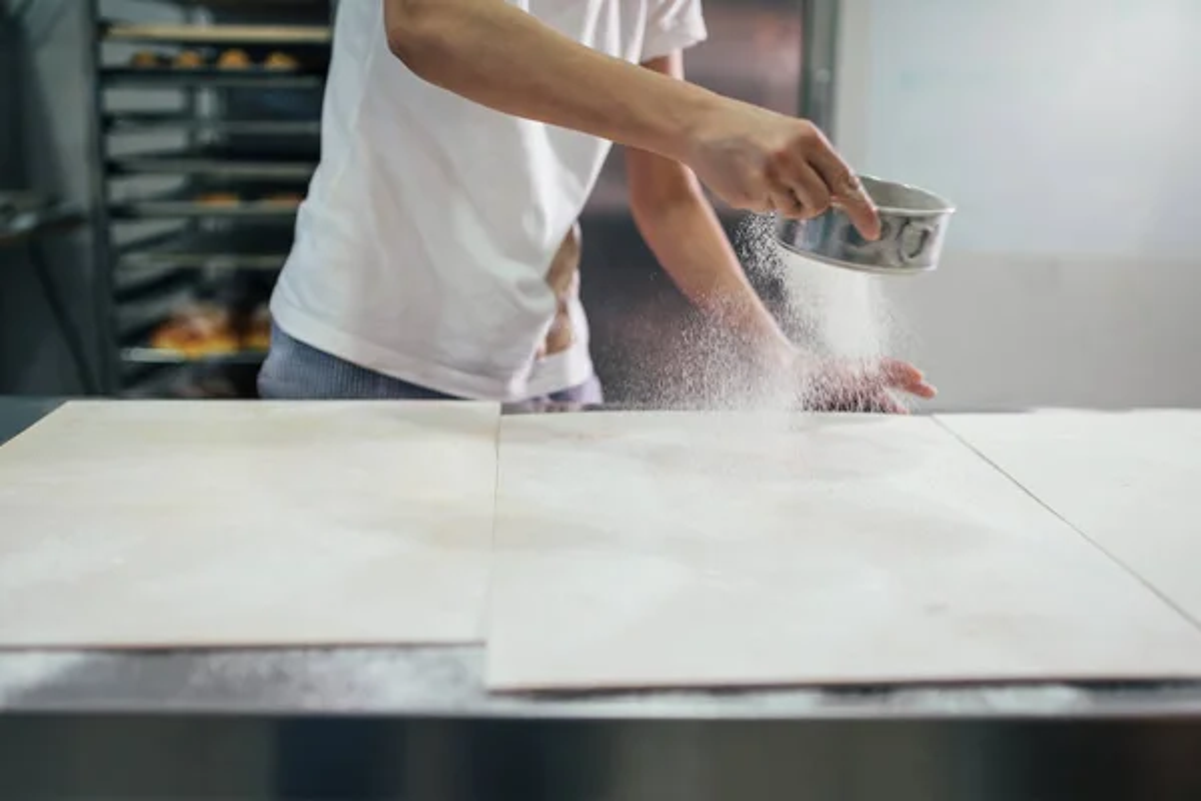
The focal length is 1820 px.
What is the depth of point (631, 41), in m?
2.12
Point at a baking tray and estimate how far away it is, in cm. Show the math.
Location: (217, 35)
Edge pixels: (101, 31), (331, 37)
Apparent size = sqrt((331 - 101)^2 + (37 - 31)^2) = 230 px
Real size: about 42.0 cm
Depth = focal length * real size / apparent size = 1820 * 42.0 / 230 = 332.3 cm
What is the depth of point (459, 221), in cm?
205.2
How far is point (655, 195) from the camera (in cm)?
224.4
